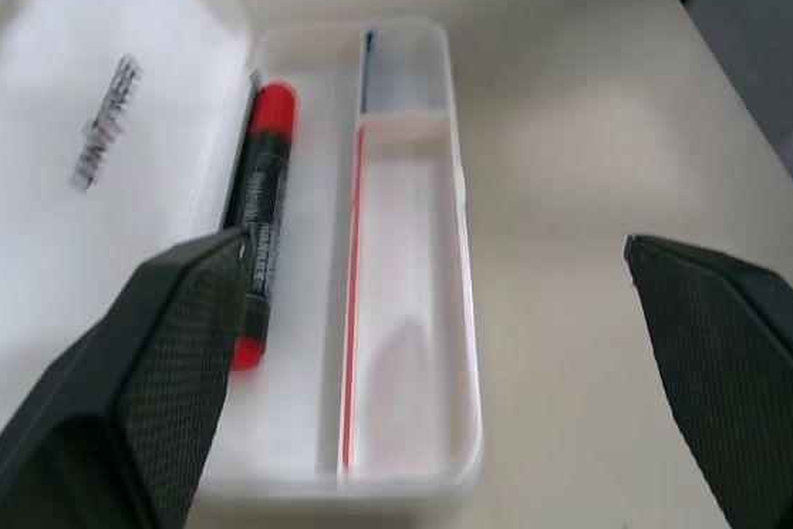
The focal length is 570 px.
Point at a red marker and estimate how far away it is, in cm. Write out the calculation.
Pixel: (257, 201)
Edges: (229, 222), (280, 228)
Size in the image = sqrt((280 - 229)**2 + (228 - 222)**2) = 51 px
Real size ~ 1.6 cm
Depth = focal length * real size / size in the image = 570 * 1.6 / 51 = 17.9 cm
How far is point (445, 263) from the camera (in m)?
0.181
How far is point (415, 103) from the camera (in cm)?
21.9
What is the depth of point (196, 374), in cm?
7.3
